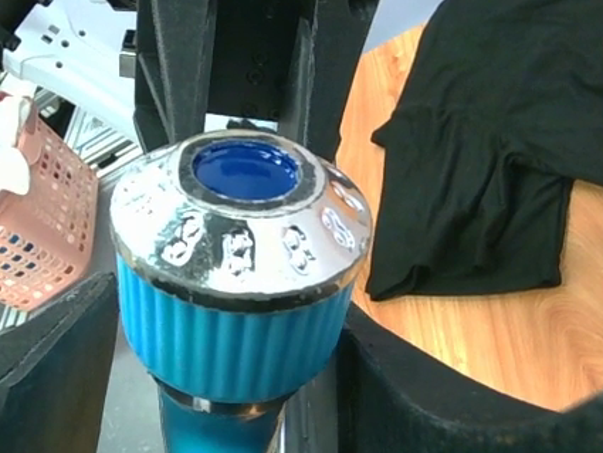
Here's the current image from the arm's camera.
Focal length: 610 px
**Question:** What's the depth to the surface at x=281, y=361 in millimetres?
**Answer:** That's 87 millimeters.

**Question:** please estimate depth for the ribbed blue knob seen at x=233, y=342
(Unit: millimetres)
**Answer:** 82 millimeters from the camera.

